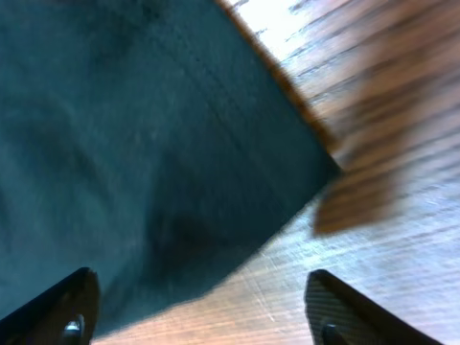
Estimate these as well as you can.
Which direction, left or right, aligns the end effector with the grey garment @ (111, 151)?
left

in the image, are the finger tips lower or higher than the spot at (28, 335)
higher

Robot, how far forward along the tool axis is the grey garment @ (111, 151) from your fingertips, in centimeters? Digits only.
3.5

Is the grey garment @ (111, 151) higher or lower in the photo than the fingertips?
higher

